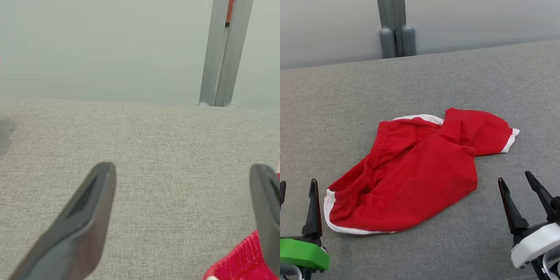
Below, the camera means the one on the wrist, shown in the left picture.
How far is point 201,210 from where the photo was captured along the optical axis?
0.847 ft

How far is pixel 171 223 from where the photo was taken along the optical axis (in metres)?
0.25

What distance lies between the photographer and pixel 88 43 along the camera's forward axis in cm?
68.8

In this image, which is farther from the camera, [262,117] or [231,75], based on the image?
[231,75]

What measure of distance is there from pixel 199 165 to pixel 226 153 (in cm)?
3.8

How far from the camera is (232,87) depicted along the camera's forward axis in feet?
2.42

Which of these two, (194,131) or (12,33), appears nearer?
(194,131)

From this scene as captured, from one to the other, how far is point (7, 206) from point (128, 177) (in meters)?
0.10

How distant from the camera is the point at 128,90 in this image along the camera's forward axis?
0.74 meters

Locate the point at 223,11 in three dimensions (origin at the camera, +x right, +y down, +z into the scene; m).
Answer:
(0.164, -0.253, 0.659)

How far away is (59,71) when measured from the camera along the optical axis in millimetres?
717

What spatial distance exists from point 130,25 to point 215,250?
1.778 ft

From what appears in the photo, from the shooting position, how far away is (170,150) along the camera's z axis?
32.9 cm

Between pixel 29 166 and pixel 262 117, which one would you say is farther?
pixel 262 117

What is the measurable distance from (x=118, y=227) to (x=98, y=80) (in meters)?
0.52

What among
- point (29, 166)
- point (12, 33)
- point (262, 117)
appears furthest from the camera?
point (12, 33)

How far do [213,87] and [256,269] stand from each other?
0.61m

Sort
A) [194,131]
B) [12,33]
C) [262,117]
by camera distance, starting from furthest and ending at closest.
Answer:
1. [12,33]
2. [262,117]
3. [194,131]

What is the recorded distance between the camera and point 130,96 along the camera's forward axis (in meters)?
0.74

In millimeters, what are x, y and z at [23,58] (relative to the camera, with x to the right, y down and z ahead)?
(-230, -163, 702)

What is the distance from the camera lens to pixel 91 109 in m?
0.41

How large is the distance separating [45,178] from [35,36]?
473 millimetres

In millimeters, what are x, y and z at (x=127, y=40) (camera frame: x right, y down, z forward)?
(-23, -197, 685)
